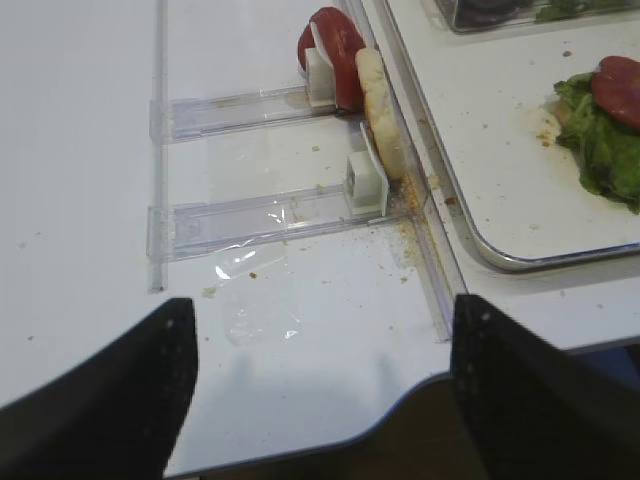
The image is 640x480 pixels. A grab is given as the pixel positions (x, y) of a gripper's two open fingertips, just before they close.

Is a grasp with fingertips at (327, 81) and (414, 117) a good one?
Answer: Yes

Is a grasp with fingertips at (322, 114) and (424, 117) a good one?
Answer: Yes

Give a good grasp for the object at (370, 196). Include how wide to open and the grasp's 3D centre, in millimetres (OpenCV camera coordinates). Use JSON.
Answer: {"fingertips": [[339, 117], [406, 121]], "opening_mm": 42, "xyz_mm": [32, -61, 305]}

